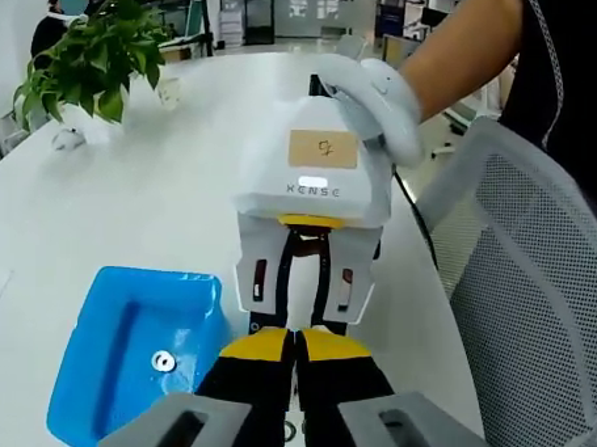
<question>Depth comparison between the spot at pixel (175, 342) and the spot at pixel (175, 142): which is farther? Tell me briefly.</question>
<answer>The spot at pixel (175, 142), I'd say.</answer>
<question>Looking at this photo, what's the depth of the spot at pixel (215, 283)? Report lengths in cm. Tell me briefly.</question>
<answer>About 20.8 centimetres from the camera.</answer>
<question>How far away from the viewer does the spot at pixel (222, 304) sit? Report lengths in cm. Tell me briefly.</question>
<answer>25.0 centimetres from the camera.</answer>
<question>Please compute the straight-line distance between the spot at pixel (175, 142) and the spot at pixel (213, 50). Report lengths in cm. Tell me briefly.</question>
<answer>Approximately 145.0 centimetres.</answer>
